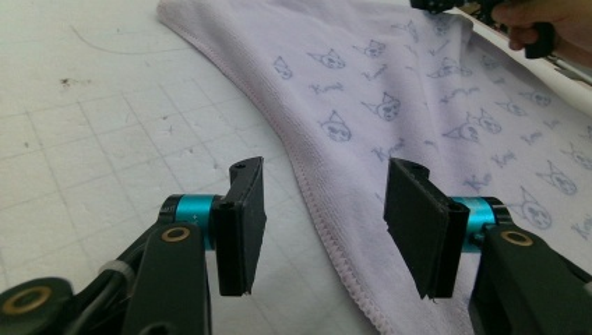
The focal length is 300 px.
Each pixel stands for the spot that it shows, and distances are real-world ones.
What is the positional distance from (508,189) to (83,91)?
25.2 cm

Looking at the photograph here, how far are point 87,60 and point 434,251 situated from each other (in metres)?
0.19

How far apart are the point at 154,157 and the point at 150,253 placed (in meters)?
0.09

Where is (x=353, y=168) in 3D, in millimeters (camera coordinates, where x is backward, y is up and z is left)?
(-157, 0, -30)

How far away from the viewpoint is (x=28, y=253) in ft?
0.33

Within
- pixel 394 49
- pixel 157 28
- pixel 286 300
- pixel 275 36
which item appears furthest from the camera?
pixel 394 49

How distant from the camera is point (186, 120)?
15.6 cm

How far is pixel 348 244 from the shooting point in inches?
5.24

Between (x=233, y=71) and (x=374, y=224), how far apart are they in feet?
0.42

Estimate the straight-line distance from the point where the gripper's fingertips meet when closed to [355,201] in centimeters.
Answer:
3.2

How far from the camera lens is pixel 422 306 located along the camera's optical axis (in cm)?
12.1

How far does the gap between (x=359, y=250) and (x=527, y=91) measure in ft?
0.95

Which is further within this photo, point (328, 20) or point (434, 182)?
point (328, 20)

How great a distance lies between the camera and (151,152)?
0.14 meters

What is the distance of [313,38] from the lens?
24.6 cm

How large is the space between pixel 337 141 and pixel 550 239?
0.14m

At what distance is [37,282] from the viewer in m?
0.05

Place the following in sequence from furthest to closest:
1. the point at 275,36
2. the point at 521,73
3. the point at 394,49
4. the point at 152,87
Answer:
the point at 521,73 → the point at 394,49 → the point at 275,36 → the point at 152,87

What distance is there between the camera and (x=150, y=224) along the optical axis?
116 mm

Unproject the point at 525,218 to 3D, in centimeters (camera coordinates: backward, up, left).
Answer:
(-18.0, -3.0, -13.7)

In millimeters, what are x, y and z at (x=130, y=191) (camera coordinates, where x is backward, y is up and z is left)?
(-122, -10, 67)

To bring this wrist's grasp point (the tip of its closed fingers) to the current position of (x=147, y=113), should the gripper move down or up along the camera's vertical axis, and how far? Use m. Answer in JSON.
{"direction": "up", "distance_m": 0.035}

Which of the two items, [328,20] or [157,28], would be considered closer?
[157,28]

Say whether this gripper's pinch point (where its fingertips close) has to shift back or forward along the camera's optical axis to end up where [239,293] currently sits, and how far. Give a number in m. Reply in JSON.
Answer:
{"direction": "back", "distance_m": 0.039}

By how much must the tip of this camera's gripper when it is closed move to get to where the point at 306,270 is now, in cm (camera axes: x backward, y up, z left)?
(-0.8, -3.4, 0.6)

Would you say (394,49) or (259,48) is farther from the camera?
(394,49)

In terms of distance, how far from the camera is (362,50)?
0.25 m
